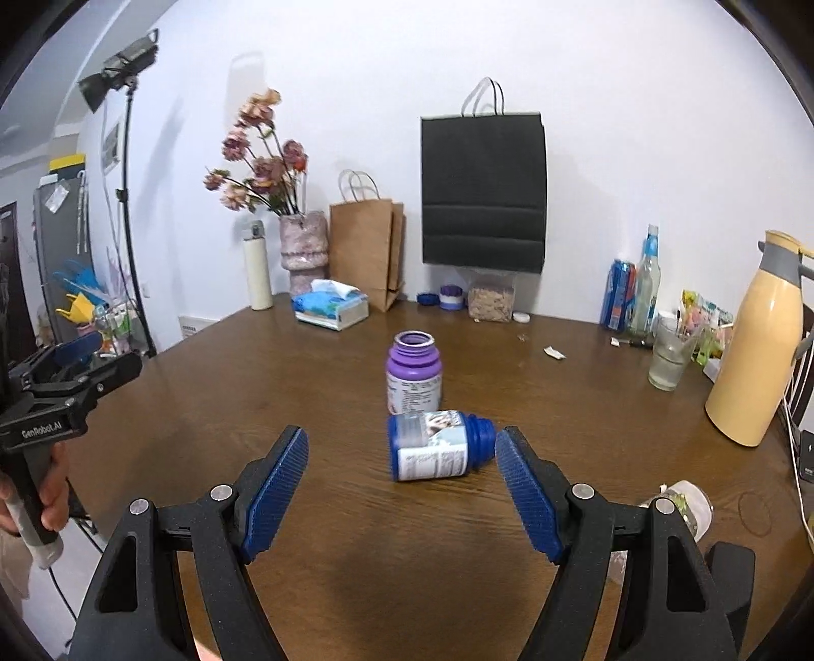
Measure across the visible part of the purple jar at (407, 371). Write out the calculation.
Real size: about 6.0 cm
Endpoints: (386, 373), (441, 370)
Apparent size = sqrt((441 - 386)^2 + (373 - 370)^2) = 55 px
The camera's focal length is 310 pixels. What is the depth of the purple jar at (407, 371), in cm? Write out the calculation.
Depth = focal length * real size / apparent size = 310 * 6.0 / 55 = 33.8 cm
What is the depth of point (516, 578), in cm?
18.0
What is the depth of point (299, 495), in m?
0.26
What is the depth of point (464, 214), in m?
0.57
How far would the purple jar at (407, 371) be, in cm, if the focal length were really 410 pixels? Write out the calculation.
Depth = focal length * real size / apparent size = 410 * 6.0 / 55 = 44.7 cm
